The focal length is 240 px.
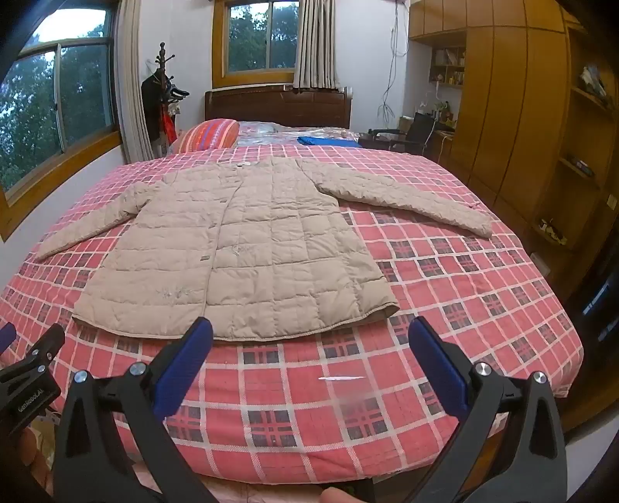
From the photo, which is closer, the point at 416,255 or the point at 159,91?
the point at 416,255

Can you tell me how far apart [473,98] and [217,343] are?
226.3 cm

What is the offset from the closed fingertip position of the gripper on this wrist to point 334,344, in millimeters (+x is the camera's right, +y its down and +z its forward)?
(28, 65, 130)

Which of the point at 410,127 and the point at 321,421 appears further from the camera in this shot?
the point at 410,127

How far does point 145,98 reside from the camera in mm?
1531

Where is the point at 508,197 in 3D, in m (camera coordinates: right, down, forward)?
(1.398, -0.416, 1.195)

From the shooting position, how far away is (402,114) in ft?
8.565

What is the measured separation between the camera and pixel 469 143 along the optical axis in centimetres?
149.0

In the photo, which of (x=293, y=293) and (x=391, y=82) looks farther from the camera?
(x=391, y=82)

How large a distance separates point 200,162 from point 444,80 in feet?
10.228

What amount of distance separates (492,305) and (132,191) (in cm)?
83.5

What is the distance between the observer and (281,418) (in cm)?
19.2

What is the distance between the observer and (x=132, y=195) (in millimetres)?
485

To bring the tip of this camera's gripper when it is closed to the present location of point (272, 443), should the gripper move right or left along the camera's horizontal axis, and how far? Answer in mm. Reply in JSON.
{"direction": "left", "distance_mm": 36}

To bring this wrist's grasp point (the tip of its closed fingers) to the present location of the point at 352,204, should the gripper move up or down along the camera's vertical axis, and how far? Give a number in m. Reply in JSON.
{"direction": "up", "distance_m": 0.150}

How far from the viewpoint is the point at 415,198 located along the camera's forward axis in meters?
0.521

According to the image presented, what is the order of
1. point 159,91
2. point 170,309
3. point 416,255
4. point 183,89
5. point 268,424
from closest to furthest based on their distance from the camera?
1. point 268,424
2. point 170,309
3. point 416,255
4. point 159,91
5. point 183,89

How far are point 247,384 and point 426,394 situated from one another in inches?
7.62

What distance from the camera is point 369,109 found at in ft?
8.394

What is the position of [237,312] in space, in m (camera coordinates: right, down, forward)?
(-0.087, 0.068, 0.276)

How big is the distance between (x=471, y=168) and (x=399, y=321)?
192.9 cm

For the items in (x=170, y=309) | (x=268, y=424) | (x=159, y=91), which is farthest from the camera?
(x=159, y=91)

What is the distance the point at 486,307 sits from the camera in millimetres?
293

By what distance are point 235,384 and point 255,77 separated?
310.9 centimetres

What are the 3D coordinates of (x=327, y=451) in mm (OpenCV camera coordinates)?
(17, 181, 167)

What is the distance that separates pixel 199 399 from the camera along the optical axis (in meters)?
0.199

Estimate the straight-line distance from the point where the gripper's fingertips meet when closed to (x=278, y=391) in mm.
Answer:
137
